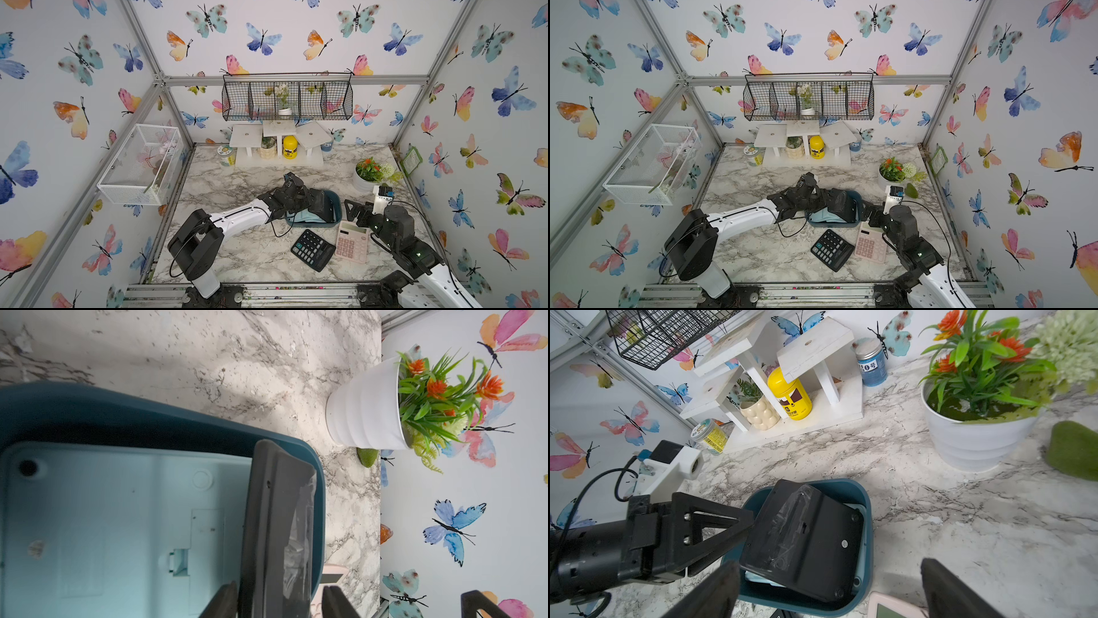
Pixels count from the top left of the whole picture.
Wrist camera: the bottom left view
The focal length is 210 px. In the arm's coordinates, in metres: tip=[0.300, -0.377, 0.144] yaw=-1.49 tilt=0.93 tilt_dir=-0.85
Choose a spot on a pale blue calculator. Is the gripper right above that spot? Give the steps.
Pale blue calculator: at (109, 530)
Where the gripper would land: (231, 572)
Offset right in the image ≈ -0.051 m
Offset up in the image ≈ 0.025 m
Image right, in the arm's axes = (cos(yaw), sin(yaw)) = (cos(-1.49), sin(-1.49)) = (0.081, -0.997)
Image up, in the arm's axes = (-sin(yaw), cos(yaw)) = (0.997, 0.081)
Move = offset right * image right + offset up * image up = -0.051 * (0.081, -0.997) + 0.025 * (0.997, 0.081) = (0.021, 0.053) m
Target = tip + move = (0.300, -0.377) + (0.021, 0.053) = (0.321, -0.324) m
Distance to move = sqrt(0.021^2 + 0.053^2) = 0.057 m
Lined up (within 0.02 m)? 0.057 >= 0.02, so no
